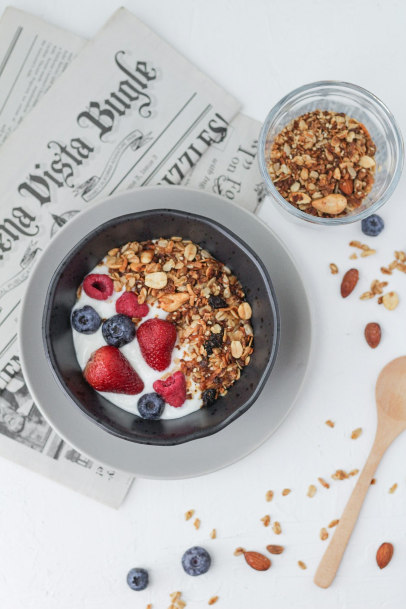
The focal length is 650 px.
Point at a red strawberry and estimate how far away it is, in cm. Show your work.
Position in the image: (112, 372)
Endpoints: (89, 359), (142, 390)
Apparent size = √((142 - 89)² + (390 - 359)²) = 61 px
Physical size ≈ 3.8 cm
Depth = focal length · physical size / apparent size = 650 · 3.8 / 61 = 40.5 cm
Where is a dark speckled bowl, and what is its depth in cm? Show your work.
Position in the image: (141, 233)
Endpoints: (42, 326), (278, 325)
Apparent size = √((278 - 42)² + (326 - 325)²) = 236 px
Physical size ≈ 14.9 cm
Depth = focal length · physical size / apparent size = 650 · 14.9 / 236 = 41.0 cm
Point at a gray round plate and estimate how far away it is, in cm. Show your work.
Position in the image: (240, 427)
Endpoints: (55, 430), (291, 259)
Apparent size = √((291 - 55)² + (430 - 259)²) = 291 px
Physical size ≈ 19.5 cm
Depth = focal length · physical size / apparent size = 650 · 19.5 / 291 = 43.6 cm
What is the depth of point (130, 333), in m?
0.409
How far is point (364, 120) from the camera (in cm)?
45.8
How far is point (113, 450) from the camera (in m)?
0.436
